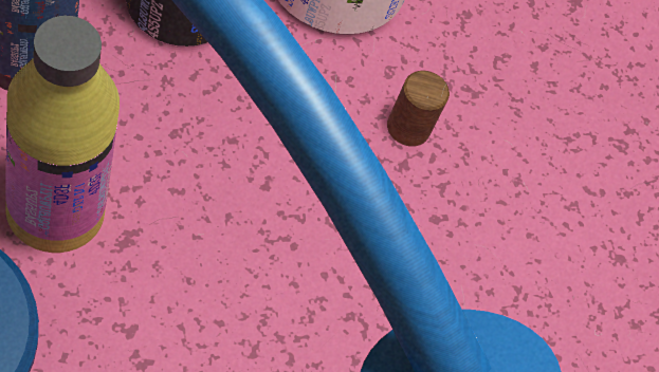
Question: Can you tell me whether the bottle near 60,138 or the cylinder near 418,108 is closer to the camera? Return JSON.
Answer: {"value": "bottle"}

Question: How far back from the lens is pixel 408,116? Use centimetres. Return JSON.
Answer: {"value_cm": 81.5}

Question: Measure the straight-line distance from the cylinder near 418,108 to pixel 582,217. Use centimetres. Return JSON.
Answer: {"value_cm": 12.2}

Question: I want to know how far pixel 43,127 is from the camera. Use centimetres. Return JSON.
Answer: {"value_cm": 66.0}

